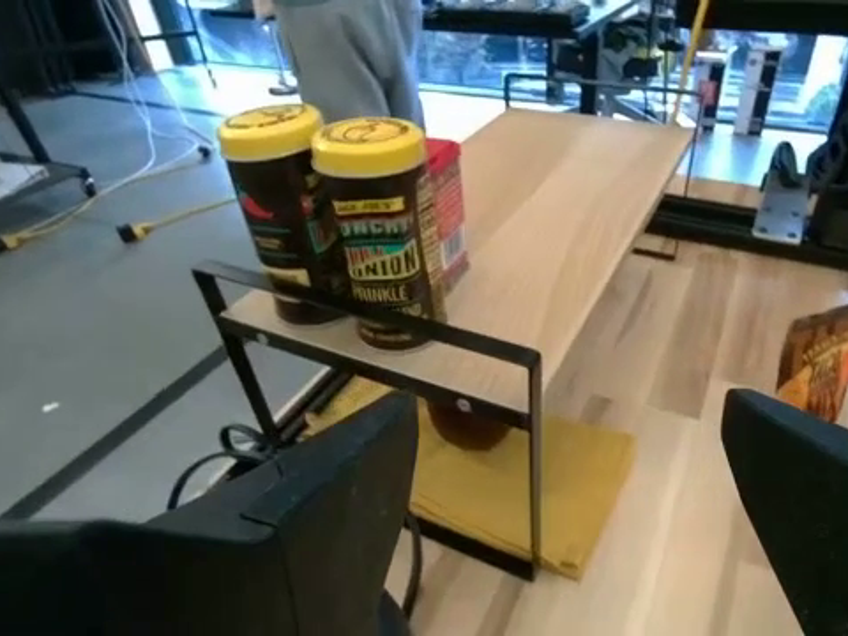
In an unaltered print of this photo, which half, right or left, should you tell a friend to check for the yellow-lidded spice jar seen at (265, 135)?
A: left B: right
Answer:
A
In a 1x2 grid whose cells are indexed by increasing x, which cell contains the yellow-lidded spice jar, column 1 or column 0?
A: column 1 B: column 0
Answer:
B
